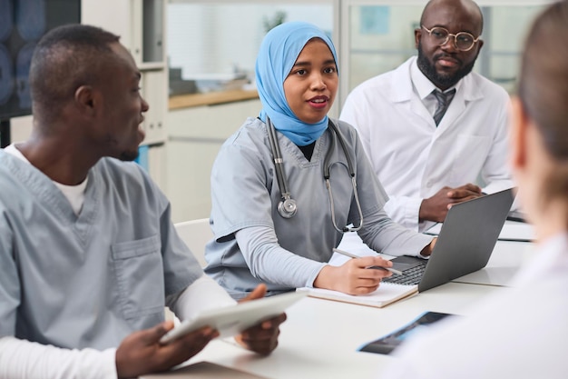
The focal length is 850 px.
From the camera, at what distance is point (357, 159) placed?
6.98 feet

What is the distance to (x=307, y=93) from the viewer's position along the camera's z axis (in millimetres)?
2033

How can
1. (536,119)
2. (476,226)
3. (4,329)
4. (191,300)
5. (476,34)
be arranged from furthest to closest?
(476,34), (476,226), (191,300), (4,329), (536,119)

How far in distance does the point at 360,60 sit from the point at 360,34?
0.12m

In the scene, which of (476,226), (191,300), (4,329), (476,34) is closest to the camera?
(4,329)

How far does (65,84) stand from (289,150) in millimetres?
738

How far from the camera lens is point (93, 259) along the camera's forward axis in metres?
1.42

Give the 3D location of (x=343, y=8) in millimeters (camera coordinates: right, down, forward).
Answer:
(276, -838, 3951)

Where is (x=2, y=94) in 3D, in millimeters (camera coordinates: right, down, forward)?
(-941, -318, 2842)

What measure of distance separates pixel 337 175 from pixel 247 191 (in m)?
0.29

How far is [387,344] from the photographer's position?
138 centimetres

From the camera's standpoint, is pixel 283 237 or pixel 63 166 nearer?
pixel 63 166

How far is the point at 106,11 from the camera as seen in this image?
353cm

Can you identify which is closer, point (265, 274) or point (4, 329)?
point (4, 329)

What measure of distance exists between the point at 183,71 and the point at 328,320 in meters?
3.16

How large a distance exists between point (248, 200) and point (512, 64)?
7.23 feet

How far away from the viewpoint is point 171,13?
14.7 ft

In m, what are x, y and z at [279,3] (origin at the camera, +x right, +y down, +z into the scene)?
(-0.02, -0.92, 4.21)

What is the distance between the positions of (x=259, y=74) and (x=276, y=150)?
0.84 ft

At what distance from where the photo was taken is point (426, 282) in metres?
1.75

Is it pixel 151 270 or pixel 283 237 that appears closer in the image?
pixel 151 270

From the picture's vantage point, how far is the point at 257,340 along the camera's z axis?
1.32 meters

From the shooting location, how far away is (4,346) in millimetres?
1272
